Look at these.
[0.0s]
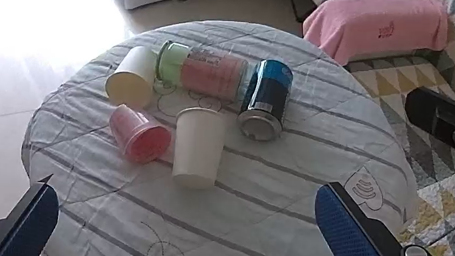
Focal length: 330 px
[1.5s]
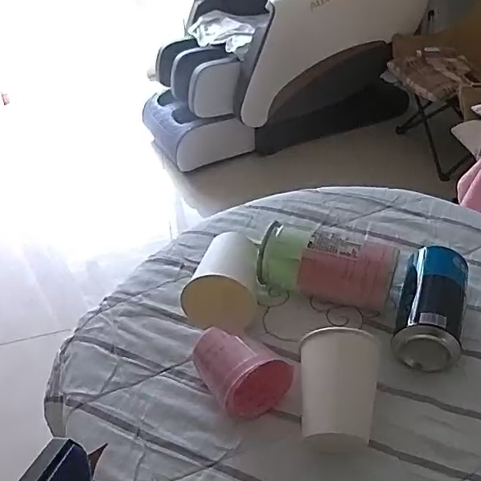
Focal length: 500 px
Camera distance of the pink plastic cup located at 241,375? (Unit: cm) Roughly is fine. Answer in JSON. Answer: {"answer_cm": 37}
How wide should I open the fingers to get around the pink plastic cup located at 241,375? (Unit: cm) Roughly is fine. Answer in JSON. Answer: {"answer_cm": 5}
